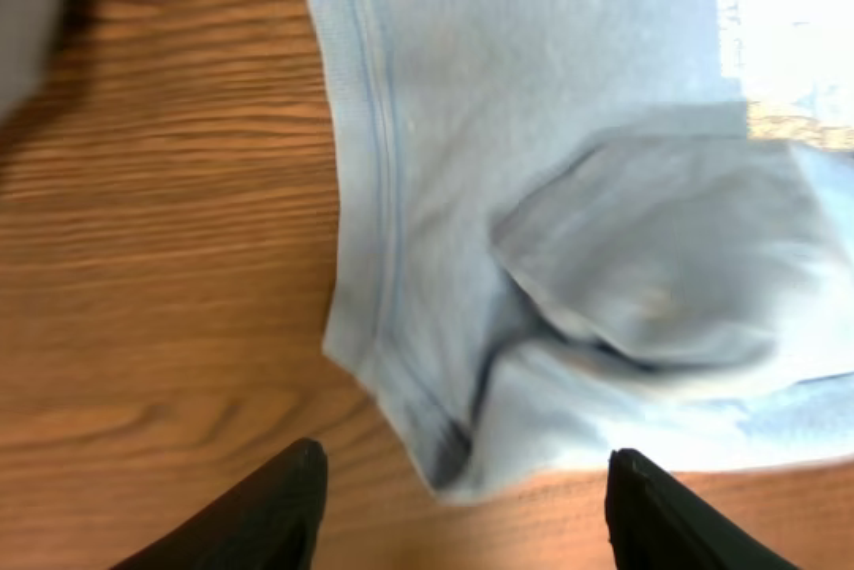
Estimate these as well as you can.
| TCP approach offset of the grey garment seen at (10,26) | 8.9 cm |
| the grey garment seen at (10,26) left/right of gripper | Left |
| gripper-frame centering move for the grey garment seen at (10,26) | Left by 12.8 cm / up by 7.5 cm |
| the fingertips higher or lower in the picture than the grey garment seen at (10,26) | Lower |
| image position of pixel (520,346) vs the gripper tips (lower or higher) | Higher |
